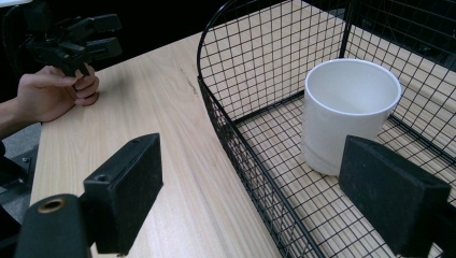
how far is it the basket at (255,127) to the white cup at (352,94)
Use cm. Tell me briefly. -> Somewhere around 12.8 cm.
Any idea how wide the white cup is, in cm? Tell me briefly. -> 6.9 cm
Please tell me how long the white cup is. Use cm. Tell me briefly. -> That's around 11.4 cm.
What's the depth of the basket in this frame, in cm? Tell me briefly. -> It's 32.3 cm away.
